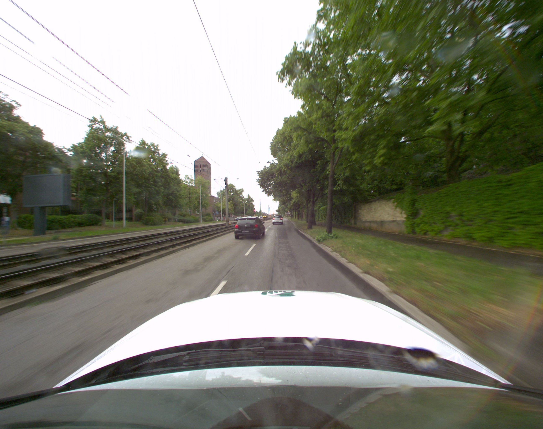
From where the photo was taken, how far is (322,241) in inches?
405

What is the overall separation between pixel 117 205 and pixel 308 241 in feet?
103

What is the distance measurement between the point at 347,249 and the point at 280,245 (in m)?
3.42

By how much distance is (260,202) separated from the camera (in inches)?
2955

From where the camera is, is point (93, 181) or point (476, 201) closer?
point (476, 201)

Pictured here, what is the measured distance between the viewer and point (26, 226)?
24341 mm

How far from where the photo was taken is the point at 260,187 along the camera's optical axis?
2240 centimetres

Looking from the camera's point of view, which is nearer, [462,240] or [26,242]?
[462,240]

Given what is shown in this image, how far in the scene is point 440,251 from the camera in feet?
21.3

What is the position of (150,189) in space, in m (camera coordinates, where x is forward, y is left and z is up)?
(34.94, 21.45, 3.96)

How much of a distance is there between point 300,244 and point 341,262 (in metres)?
4.13

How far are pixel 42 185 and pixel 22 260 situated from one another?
1449 cm

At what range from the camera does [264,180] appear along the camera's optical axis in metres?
22.1

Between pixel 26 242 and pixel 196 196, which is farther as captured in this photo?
pixel 196 196

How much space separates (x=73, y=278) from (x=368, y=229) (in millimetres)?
16825

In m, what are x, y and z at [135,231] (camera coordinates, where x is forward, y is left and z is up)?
(25.75, 17.74, -2.25)

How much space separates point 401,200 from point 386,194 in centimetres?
238

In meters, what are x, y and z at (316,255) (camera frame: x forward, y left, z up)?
(7.69, -1.54, -1.56)

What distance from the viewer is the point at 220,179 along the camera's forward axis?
3106 centimetres

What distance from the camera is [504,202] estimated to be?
686 centimetres

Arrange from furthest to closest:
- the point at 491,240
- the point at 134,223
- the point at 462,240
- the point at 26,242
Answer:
the point at 134,223
the point at 26,242
the point at 462,240
the point at 491,240

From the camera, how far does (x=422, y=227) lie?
422 inches

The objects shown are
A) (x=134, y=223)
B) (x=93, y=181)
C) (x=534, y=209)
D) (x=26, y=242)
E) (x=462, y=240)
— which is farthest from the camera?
(x=134, y=223)
